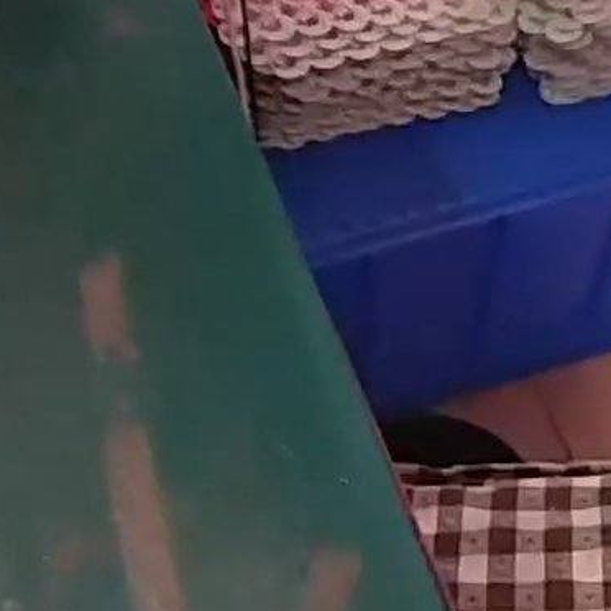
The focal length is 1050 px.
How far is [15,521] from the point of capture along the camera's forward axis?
0.671ft

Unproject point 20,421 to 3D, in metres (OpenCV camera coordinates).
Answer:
(-0.060, 0.024, 0.219)

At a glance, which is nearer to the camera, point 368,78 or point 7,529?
point 7,529

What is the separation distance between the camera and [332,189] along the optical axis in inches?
35.83

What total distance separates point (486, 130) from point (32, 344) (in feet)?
2.525

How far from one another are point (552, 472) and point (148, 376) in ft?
0.663

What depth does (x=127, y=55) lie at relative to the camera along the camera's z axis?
28.4 cm

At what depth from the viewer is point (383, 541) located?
0.198 metres

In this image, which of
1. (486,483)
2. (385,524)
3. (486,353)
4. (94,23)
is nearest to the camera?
(385,524)

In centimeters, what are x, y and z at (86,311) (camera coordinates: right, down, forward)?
(-4.9, 0.1, 23.5)

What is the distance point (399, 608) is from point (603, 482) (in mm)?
182

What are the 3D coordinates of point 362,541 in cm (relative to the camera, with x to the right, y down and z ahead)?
(1.1, 4.5, 19.9)

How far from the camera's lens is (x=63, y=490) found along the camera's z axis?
0.685ft

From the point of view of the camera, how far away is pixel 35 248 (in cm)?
24.8

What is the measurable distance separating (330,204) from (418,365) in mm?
183

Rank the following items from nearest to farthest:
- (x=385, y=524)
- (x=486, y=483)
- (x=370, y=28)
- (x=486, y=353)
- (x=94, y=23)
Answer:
(x=385, y=524) < (x=94, y=23) < (x=486, y=483) < (x=370, y=28) < (x=486, y=353)

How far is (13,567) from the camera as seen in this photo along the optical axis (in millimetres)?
198

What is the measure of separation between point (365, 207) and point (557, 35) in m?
0.211

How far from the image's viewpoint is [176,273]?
0.234 metres

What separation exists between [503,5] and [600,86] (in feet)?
0.426

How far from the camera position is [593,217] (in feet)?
3.042

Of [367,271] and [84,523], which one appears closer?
[84,523]

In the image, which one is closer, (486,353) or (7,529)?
(7,529)
